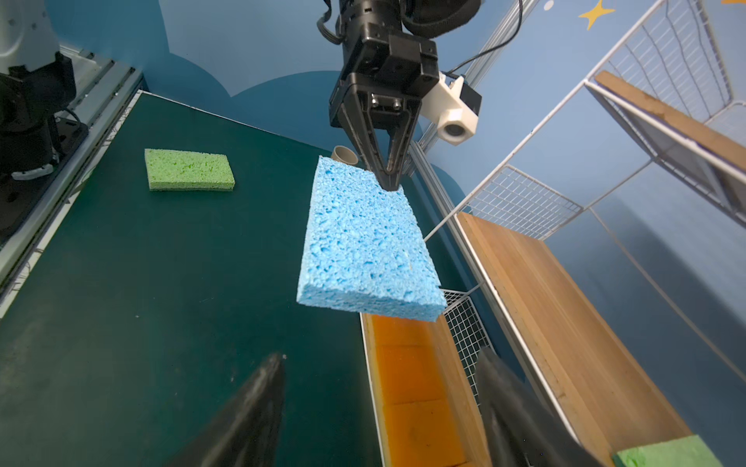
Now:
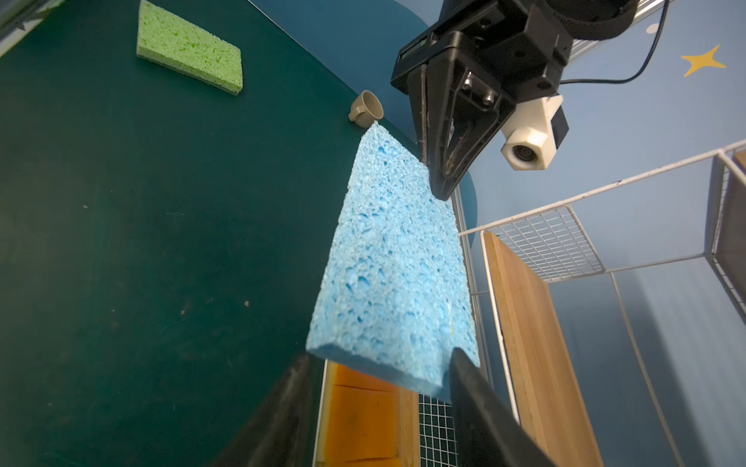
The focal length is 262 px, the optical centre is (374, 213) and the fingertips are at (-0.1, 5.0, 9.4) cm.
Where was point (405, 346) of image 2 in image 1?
[367, 280]
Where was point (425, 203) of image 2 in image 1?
[374, 196]
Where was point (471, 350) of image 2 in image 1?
[430, 276]
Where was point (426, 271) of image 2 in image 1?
[380, 236]
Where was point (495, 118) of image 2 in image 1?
[408, 115]
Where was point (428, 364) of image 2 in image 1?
[389, 288]
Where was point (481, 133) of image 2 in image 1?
[403, 130]
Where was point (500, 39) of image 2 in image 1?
[381, 65]
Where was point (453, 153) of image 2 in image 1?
[391, 154]
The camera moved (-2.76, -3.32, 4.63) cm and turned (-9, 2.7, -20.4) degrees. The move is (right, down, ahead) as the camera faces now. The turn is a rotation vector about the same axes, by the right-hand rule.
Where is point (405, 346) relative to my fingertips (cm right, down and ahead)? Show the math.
In image 1: (367, 280)
Lens distortion: small
Without the rotation = (367, 280) rotated by (9, -2.7, 20.4) degrees = (340, 230)
Parallax in y = 230 − 346 = -116 px
Pixels from centre = 230 − 213 = 17 px
Depth = (focal length × move down − pixels from centre × move ahead) ÷ parallax = (262 × (-3.32) − 17 × 4.63) ÷ (-116) = (-869.84 − 78.71) ÷ (-116) = -948.55 ÷ (-116) = 8.2 cm
Right of the camera ≈ 1.0 cm
Down from the camera ≈ 3.9 cm
Offset = (right, down, depth) − fingertips = (1.0, 3.9, 8.2) − (-0.1, 5.0, 9.4) = (1.1, -1.1, -1.2) cm
Between the fingers? maybe
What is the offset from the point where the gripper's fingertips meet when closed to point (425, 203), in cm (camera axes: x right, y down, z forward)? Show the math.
In image 1: (374, 196)
Lens distortion: small
Without the rotation = (374, 196) rotated by (9, -2.7, 20.4) degrees = (375, 154)
Parallax in x = 375 − 425 = -50 px
Pixels from centre = 375 − 374 = 1 px
Depth = (focal length × move right − pixels from centre × move ahead) ÷ parallax = (262 × (-2.76) − 1 × 4.63) ÷ (-50) = (-723.12 − 4.63) ÷ (-50) = -727.75 ÷ (-50) = 14.6 cm
Right of the camera = (x − centre x) × depth ÷ focal length = (425 − 374) × 14.6 ÷ 262 = 2.8 cm
Down from the camera = (y − centre y) × depth ÷ focal length = (203 − 213) × 14.6 ÷ 262 = -0.6 cm
Offset = (right, down, depth) − fingertips = (2.8, -0.6, 14.6) − (-0.1, 5.0, 9.4) = (2.9, -5.6, 5.2) cm
Between the fingers? no
